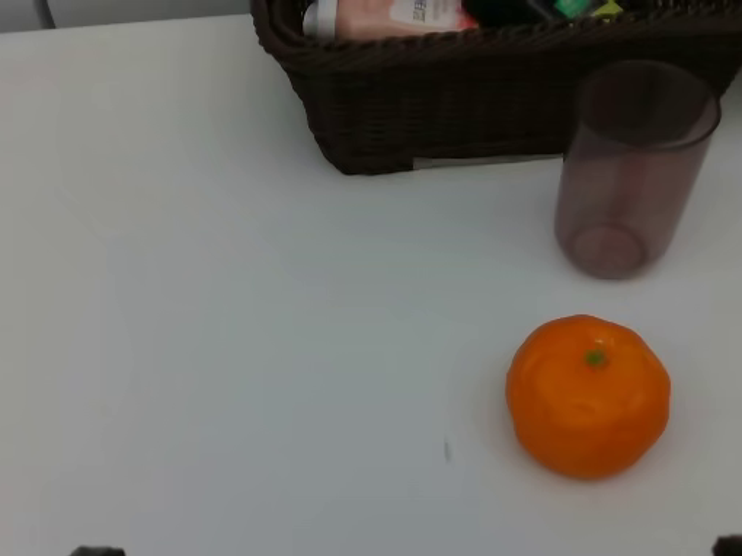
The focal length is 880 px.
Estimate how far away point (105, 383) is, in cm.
46.3
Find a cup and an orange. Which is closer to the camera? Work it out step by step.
Cup: at (649, 115), depth ~ 44.9 cm
Orange: at (587, 389), depth ~ 39.4 cm
Comparison: 39.4 < 44.9
Closer: orange
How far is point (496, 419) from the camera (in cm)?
44.7
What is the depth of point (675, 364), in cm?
46.5
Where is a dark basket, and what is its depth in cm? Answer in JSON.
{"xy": [477, 93], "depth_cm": 50.6}
